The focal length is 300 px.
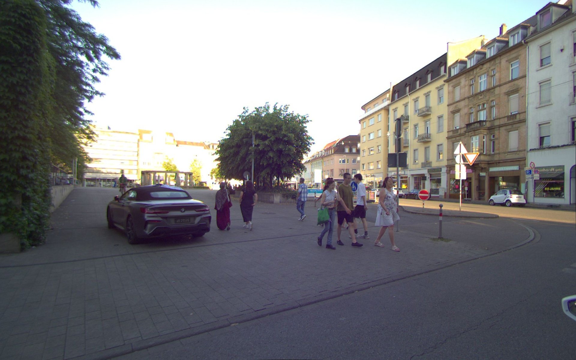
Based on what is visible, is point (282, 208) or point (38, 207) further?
point (282, 208)

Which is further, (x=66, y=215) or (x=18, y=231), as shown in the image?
(x=66, y=215)

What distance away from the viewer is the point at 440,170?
42.2 metres

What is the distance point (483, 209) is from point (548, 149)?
15892 millimetres

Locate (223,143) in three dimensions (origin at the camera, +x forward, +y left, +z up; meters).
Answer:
(26.15, 5.90, 3.26)

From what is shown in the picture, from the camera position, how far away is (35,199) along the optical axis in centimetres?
707

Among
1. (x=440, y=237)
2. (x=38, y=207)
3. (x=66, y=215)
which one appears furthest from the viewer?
(x=66, y=215)

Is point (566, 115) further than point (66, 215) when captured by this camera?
Yes

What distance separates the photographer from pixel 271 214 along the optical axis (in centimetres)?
1308

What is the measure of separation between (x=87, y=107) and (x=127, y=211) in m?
11.9

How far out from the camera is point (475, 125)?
114ft

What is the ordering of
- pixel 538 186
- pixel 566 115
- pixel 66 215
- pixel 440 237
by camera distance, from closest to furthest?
pixel 440 237 → pixel 66 215 → pixel 566 115 → pixel 538 186

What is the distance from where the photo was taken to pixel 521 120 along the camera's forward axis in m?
30.4

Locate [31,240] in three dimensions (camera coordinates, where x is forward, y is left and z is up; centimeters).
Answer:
(678, 594, -129)

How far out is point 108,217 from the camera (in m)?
9.20

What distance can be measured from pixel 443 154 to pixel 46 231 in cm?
4423

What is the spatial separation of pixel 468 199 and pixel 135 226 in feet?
119

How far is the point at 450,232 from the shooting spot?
31.9ft

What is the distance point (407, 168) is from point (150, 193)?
49.3 metres

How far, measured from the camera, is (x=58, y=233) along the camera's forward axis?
7899mm

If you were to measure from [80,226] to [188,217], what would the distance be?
4240 millimetres

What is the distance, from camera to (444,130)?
137ft

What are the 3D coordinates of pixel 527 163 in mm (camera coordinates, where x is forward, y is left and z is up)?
(27519, -22097, 1720)
